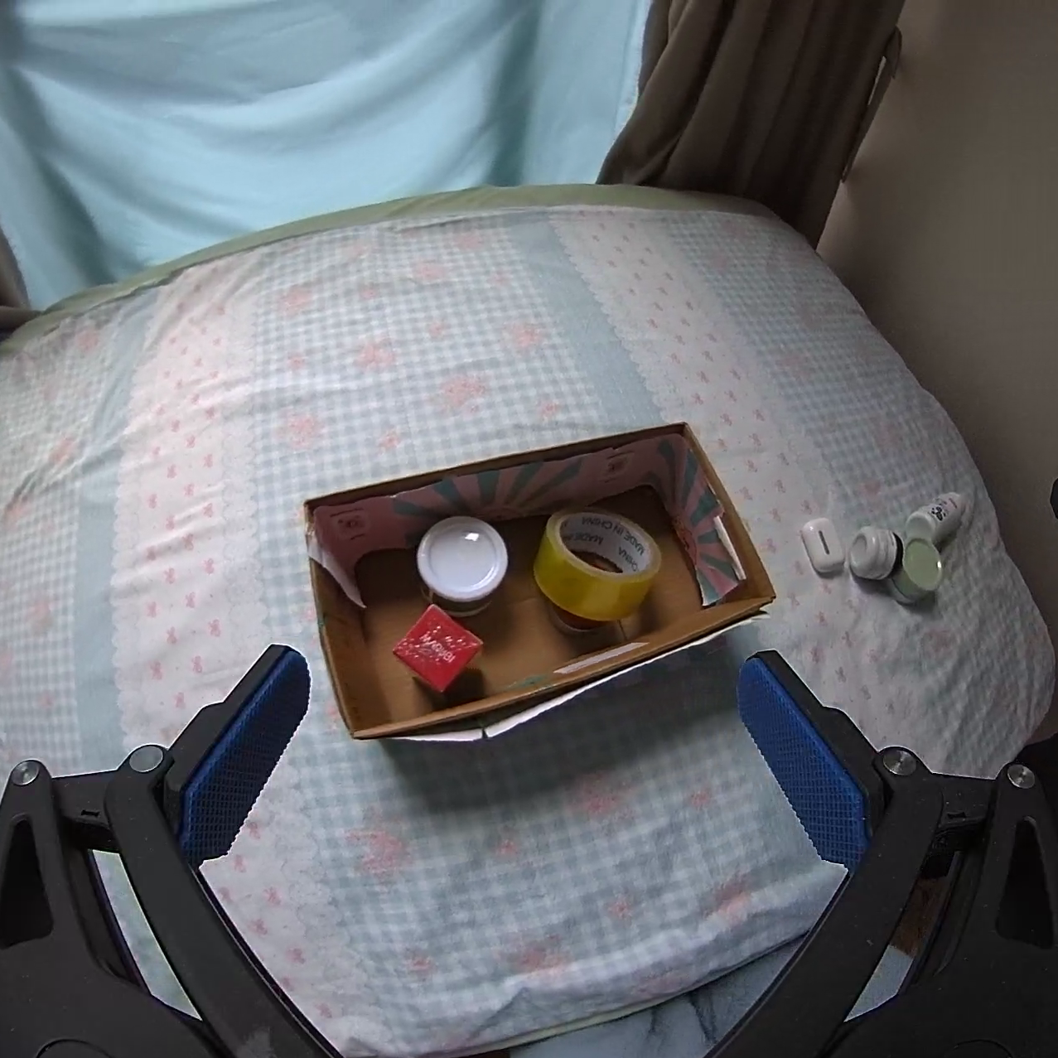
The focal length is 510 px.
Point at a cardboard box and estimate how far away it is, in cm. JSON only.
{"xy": [656, 476], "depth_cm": 47.7}
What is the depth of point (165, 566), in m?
0.41
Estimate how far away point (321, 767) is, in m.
0.35
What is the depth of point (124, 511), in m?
0.42
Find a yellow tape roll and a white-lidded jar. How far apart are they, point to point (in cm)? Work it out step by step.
Yellow tape roll: pixel (591, 592), depth ≈ 37.4 cm
White-lidded jar: pixel (463, 551), depth ≈ 39.4 cm
Offset in the image plane ≈ 10.2 cm
Depth offset = 39.4 - 37.4 = 2.0 cm
Total distance = sqrt(offset in the image plane^2 + depth offset^2) = sqrt(10.2^2 + 2.0^2) = 10.4 cm
